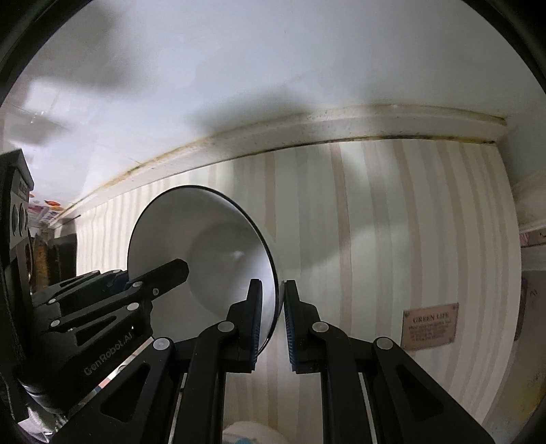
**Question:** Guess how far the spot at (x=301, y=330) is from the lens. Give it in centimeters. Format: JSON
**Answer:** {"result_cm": 8}

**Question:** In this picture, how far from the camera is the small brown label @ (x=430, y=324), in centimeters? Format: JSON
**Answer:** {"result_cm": 16}

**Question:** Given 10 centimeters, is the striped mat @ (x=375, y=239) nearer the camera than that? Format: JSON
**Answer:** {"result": false}

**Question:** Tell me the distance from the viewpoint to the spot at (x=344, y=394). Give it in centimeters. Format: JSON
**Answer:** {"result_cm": 4}

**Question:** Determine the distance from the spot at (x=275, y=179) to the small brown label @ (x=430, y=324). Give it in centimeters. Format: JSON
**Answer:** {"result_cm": 24}

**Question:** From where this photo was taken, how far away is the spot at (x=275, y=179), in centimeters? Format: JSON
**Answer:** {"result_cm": 24}

